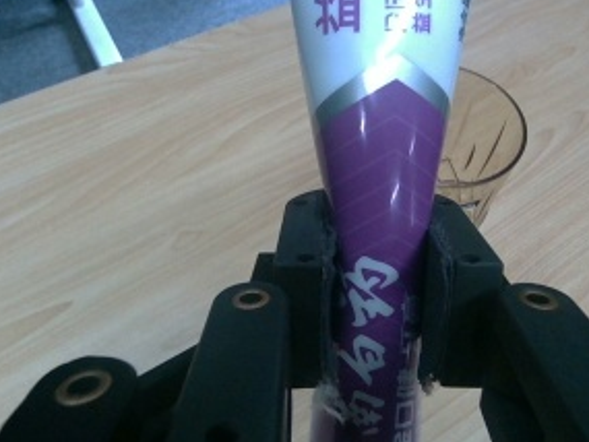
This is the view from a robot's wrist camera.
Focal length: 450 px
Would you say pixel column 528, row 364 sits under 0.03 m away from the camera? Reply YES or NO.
NO

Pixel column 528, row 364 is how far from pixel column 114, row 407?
0.055 m

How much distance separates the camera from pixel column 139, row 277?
0.275 m

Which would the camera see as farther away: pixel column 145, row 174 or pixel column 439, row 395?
Pixel column 145, row 174

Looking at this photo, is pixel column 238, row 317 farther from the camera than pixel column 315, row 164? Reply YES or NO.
NO

